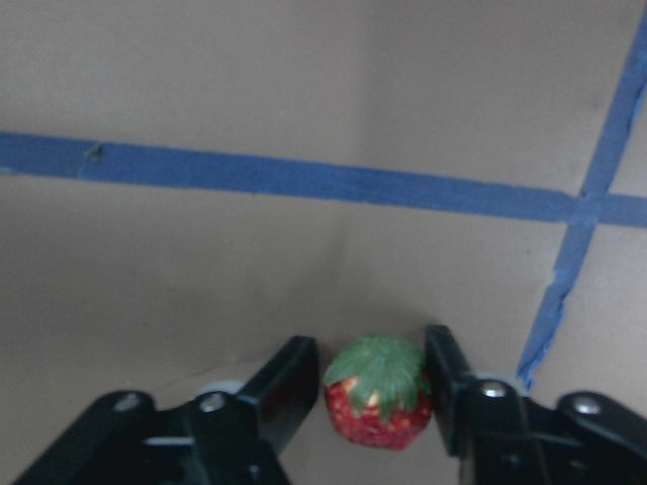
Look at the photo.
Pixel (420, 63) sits 120 millimetres from the camera.
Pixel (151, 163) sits 117 millimetres from the camera.
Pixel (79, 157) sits 114 millimetres from the camera.
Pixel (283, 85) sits 116 millimetres from the camera.
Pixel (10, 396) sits 134 millimetres from the camera.
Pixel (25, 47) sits 104 millimetres from the camera.
